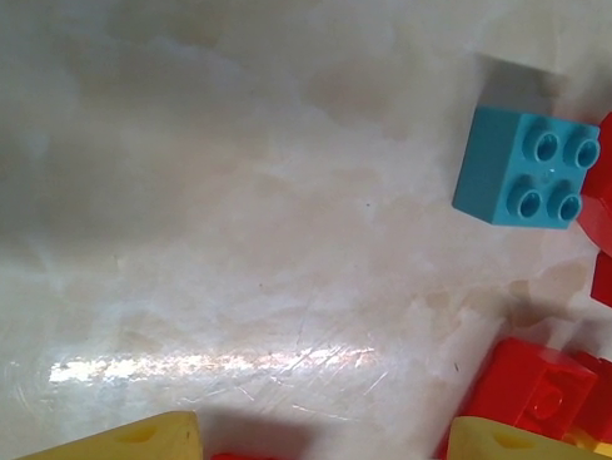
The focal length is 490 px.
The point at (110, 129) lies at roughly 4 inches from the camera.
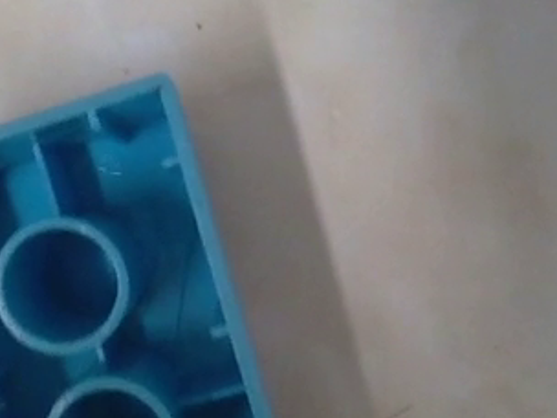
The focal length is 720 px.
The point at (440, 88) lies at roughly 4 inches from the camera.
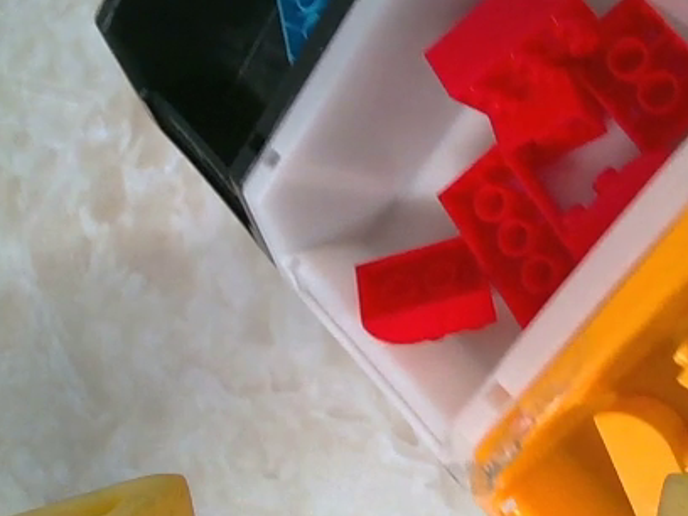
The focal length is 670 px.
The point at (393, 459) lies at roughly 12 inches from the camera.
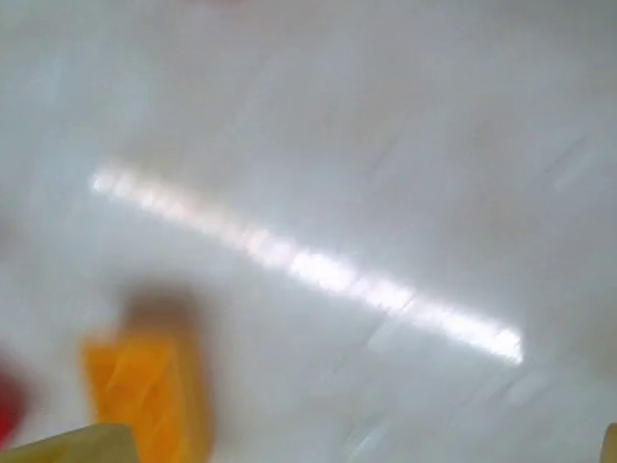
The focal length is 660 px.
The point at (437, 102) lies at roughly 7 inches from the camera.
